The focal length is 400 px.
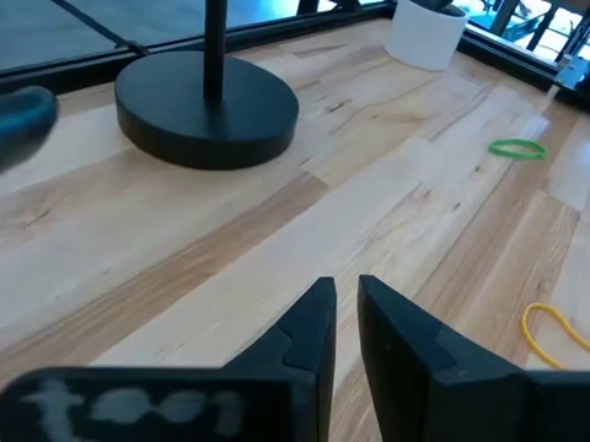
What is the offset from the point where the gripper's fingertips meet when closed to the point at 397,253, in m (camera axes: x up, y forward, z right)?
(-0.003, 0.178, 0.060)

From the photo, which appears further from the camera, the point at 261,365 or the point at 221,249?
the point at 221,249

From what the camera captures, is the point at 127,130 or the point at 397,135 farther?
the point at 397,135

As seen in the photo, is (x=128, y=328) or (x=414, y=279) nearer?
(x=128, y=328)

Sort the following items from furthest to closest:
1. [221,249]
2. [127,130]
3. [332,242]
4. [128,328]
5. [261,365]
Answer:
1. [127,130]
2. [332,242]
3. [221,249]
4. [128,328]
5. [261,365]

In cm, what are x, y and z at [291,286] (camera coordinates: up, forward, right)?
(-4.1, 24.9, -0.2)

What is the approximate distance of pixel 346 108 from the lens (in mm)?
430

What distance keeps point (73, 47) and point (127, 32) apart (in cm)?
37.7

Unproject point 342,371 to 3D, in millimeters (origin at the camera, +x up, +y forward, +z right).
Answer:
(-82, 215, 26)

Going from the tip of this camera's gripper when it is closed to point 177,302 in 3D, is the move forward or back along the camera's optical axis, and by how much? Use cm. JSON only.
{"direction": "forward", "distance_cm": 11.9}

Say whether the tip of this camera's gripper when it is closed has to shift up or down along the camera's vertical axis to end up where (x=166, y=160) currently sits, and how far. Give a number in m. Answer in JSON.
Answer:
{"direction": "up", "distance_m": 0.067}

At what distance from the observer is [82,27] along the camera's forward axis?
233.4 centimetres

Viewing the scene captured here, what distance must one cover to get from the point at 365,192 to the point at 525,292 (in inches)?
5.62

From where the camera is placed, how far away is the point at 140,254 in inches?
9.68

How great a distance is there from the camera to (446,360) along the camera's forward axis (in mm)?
61

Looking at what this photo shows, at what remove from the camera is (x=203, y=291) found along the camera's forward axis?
23.5 centimetres

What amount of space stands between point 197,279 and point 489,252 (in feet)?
0.730

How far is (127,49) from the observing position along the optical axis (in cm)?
38.4

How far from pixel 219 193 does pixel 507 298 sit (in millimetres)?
221

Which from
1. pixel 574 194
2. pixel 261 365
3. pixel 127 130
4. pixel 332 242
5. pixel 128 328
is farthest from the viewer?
pixel 574 194

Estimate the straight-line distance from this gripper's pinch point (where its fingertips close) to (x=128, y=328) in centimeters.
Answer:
14.9

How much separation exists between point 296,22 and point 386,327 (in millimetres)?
557

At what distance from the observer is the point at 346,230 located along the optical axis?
0.294 m

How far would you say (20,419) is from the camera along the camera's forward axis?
37mm

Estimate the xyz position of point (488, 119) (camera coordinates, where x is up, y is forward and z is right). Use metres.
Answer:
(0.125, 0.480, 0.239)

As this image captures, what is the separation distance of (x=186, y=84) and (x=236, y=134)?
80 millimetres

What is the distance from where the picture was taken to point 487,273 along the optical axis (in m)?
0.289
